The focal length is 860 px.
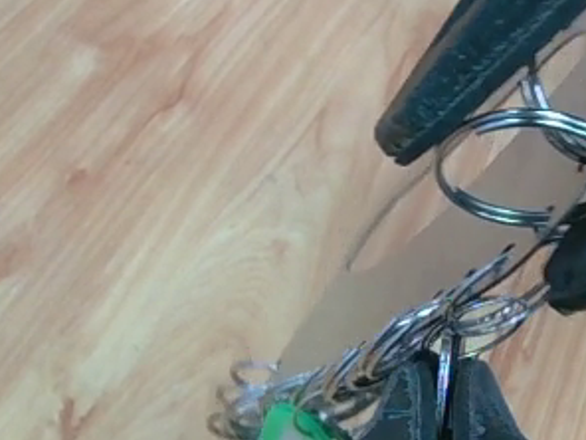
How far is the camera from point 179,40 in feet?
1.44

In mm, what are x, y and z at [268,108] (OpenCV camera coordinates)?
(-10, -53, 421)

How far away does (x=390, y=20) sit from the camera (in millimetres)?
468

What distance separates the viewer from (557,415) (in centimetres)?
34.5

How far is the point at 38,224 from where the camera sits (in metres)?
0.37

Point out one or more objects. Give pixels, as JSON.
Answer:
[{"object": "keys", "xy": [341, 377]}]

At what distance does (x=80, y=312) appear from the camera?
0.35m

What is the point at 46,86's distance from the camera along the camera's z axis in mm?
413

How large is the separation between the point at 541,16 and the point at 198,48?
14.23 inches

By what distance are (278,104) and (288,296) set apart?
0.349ft

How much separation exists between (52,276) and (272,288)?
0.280ft

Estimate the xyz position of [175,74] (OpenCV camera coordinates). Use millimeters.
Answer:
(-53, -68, 427)

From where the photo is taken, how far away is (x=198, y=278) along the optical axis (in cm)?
36.4

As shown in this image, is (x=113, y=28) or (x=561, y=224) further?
(x=113, y=28)

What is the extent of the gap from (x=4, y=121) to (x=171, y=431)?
0.16 meters

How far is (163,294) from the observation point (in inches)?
14.11

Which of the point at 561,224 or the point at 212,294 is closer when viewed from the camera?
the point at 561,224
